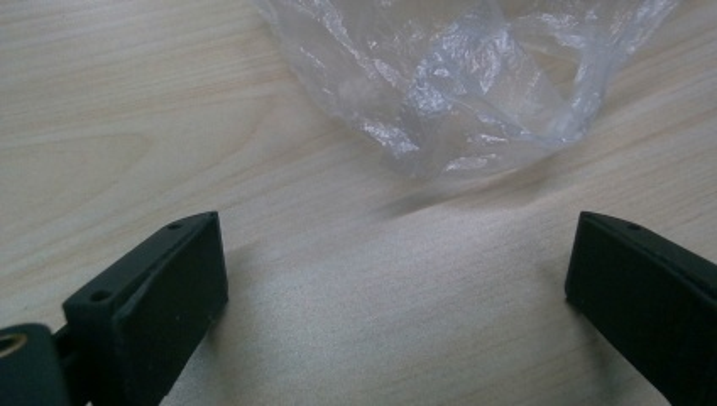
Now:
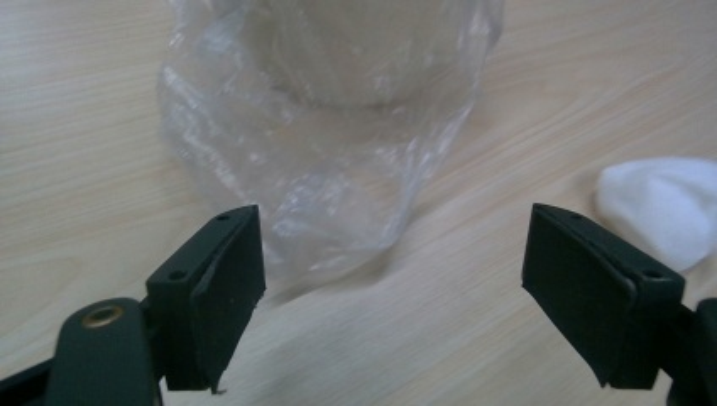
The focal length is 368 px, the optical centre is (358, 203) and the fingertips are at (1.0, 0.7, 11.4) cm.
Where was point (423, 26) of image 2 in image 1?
out of view
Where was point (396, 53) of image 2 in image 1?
out of view
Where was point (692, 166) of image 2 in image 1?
out of view
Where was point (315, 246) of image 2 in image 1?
[462, 132]
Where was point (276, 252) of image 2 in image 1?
[408, 135]
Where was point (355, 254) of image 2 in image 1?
[513, 154]
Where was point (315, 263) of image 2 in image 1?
[455, 159]
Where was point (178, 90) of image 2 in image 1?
out of view
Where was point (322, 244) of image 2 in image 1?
[472, 130]
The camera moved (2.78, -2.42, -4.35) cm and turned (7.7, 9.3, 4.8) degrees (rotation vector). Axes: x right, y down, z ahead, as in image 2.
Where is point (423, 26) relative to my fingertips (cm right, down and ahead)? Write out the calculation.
In image 1: out of view, so can't triangulate
Depth by eye ≈ 17.2 cm
Right of the camera = (x - centre x) × depth / focal length = (423 - 358) × 17.2 / 368 = 3.0 cm
Down from the camera = (y - centre y) × depth / focal length = (26 - 203) × 17.2 / 368 = -8.3 cm
Offset = (right, down, depth) - fingertips = (3.0, -8.3, 17.2) - (1.0, 0.7, 11.4) = (2.0, -9.0, 5.8) cm
Between the fingers? no
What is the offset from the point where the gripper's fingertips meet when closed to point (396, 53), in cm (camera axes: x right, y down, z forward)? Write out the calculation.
In image 1: out of view, so can't triangulate
Depth by eye ≈ 18.3 cm
Right of the camera = (x - centre x) × depth / focal length = (396 - 358) × 18.3 / 368 = 1.9 cm
Down from the camera = (y - centre y) × depth / focal length = (53 - 203) × 18.3 / 368 = -7.5 cm
Offset = (right, down, depth) - fingertips = (1.9, -7.5, 18.3) - (1.0, 0.7, 11.4) = (0.9, -8.2, 6.9) cm
Between the fingers? no
